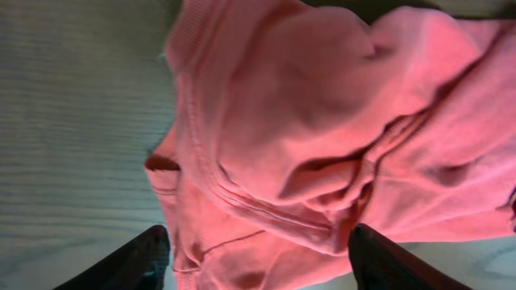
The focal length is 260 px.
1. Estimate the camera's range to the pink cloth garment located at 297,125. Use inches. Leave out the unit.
6
